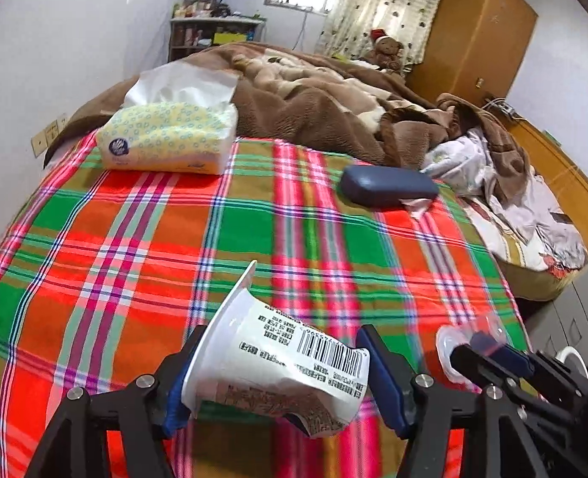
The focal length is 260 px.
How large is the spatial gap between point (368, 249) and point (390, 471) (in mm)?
179

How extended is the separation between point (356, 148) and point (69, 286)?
44.0 cm

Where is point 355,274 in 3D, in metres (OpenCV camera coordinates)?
(0.048, 0.028, 0.200)

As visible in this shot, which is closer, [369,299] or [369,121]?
[369,299]

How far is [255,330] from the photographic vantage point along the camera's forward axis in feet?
0.260

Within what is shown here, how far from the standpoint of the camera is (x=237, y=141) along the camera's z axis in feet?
0.981

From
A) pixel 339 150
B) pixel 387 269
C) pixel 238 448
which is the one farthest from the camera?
pixel 339 150

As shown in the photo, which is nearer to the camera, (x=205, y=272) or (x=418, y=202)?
(x=205, y=272)

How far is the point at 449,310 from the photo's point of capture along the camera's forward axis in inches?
7.86

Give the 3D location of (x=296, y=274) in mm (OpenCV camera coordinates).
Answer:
(2, 26, 187)

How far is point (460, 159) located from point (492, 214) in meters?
0.297

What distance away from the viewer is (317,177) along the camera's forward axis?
279mm

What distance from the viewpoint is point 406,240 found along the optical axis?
25.0 centimetres

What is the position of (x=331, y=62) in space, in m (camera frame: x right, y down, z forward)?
(0.210, -0.983, 1.190)

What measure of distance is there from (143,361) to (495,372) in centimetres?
20.4

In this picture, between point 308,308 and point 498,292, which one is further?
point 498,292

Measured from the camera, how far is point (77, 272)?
13.9cm

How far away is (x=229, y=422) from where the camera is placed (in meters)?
0.109

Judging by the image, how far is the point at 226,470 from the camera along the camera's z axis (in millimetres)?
90

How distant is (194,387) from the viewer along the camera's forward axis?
0.219 feet

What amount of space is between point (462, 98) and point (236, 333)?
2.211 m

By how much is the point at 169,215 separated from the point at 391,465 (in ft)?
0.797

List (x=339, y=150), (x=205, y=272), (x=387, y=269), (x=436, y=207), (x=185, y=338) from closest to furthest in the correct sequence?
(x=185, y=338) → (x=205, y=272) → (x=387, y=269) → (x=436, y=207) → (x=339, y=150)
